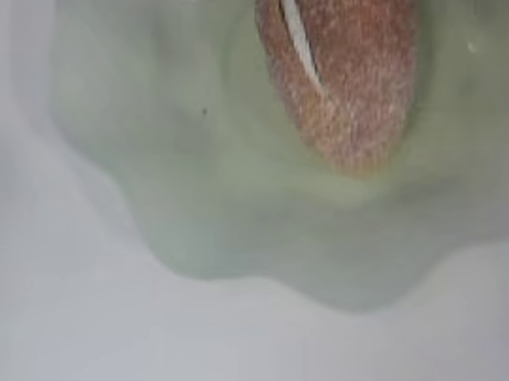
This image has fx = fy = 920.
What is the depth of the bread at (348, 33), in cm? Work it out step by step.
Real size ~ 5.8 cm
Edges: (259, 33), (415, 33)
Apparent size = 415 - 259 = 156 px
Depth = focal length * real size / apparent size = 920 * 5.8 / 156 = 34.2 cm
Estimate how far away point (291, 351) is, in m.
0.393
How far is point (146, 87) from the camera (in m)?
0.387
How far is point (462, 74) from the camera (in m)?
0.395
